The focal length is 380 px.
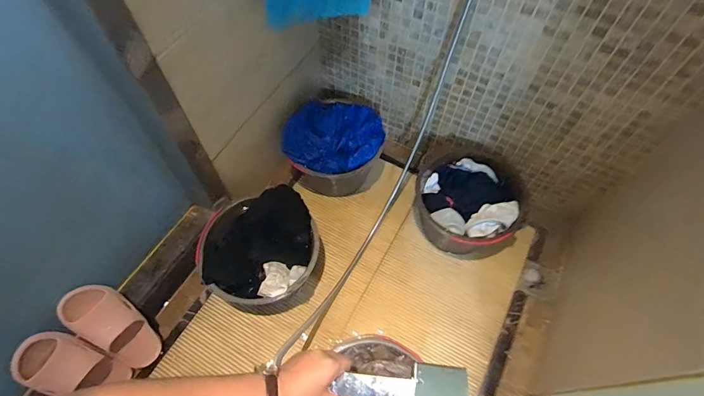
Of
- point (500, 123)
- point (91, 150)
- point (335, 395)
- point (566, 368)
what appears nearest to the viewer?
point (335, 395)

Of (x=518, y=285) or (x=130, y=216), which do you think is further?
(x=518, y=285)

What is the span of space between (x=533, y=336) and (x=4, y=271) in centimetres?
108.4

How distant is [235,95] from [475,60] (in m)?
0.548

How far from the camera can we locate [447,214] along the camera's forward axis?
0.931 m

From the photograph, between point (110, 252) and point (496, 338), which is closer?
point (110, 252)

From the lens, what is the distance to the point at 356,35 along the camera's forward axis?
3.199ft

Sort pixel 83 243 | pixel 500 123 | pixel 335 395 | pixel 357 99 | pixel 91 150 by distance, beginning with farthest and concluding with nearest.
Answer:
pixel 357 99 → pixel 500 123 → pixel 83 243 → pixel 91 150 → pixel 335 395

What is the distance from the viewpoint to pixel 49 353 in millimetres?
678

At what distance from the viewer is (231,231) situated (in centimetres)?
85.3

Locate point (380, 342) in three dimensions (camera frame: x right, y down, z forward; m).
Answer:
(0.057, 0.288, 0.748)

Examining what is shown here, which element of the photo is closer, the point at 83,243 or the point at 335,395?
the point at 335,395

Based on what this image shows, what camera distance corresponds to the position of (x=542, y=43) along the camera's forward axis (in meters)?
0.758

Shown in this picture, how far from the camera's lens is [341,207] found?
108.5 cm

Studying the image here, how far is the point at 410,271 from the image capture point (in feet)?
3.314

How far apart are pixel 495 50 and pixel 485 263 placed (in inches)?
20.90

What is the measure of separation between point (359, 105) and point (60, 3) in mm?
677

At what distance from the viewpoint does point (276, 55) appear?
2.925 ft

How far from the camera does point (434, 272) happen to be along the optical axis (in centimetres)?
100.7

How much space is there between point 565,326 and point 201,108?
3.106 feet

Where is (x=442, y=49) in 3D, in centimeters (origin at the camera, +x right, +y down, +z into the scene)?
(21.1, -34.7, 87.3)

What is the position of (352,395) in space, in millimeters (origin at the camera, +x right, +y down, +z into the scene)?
(0, 268, 511)

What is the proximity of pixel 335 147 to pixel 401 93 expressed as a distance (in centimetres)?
25.6
